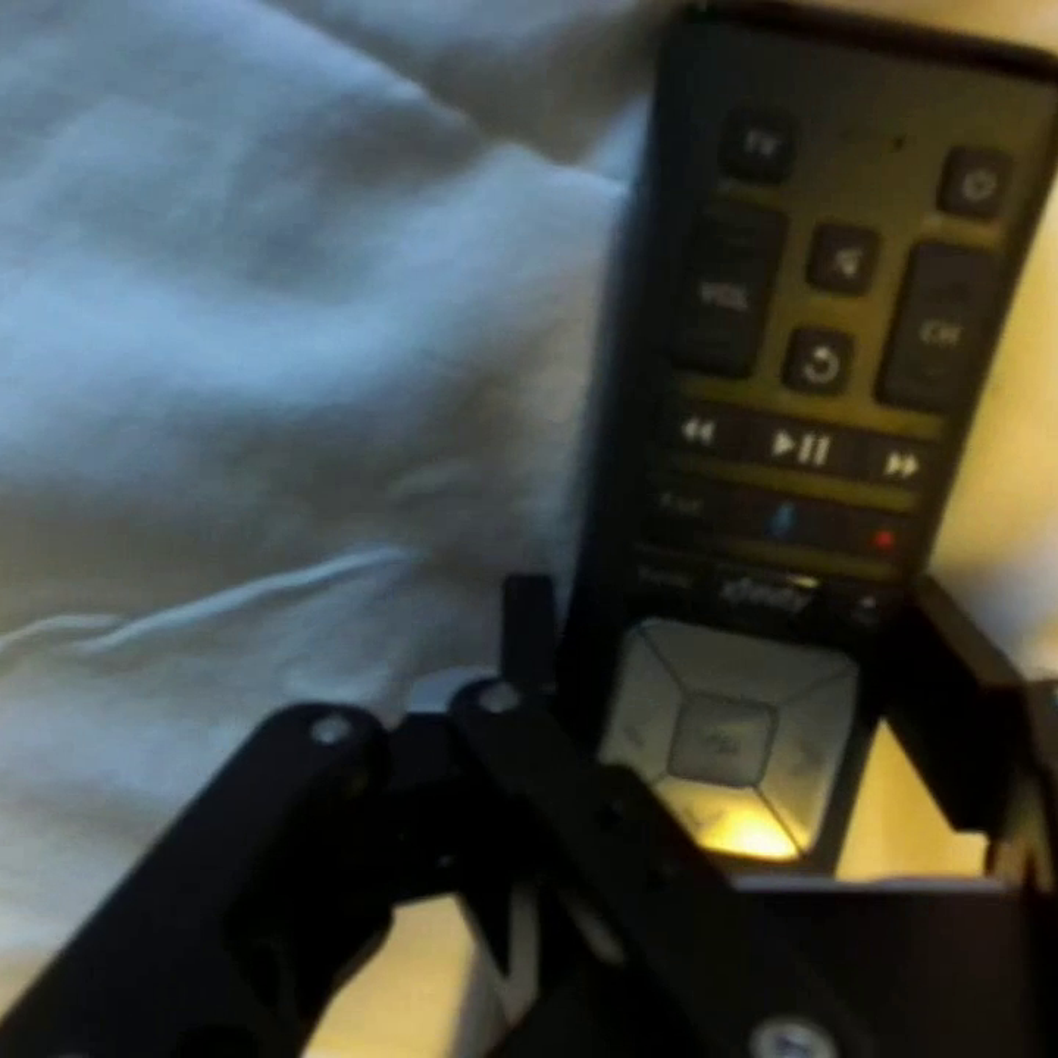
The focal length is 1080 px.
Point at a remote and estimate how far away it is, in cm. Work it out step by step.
Pixel: (854, 134)
Opposite edges: (609, 365), (952, 477)
Span in the image = √((952 - 609)² + (477 - 365)²) = 361 px
Physical span ≈ 4.8 cm
Distance = focal length × physical span / span in the image = 1080 × 4.8 / 361 = 14.4 cm
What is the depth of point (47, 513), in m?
0.157
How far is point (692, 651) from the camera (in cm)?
15.1
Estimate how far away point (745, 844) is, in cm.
15.6
